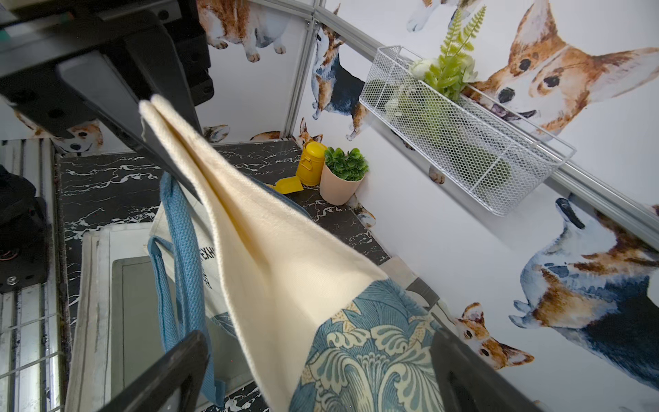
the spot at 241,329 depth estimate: 10.0 cm
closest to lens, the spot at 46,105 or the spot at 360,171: the spot at 46,105
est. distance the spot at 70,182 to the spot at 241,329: 73.3 cm
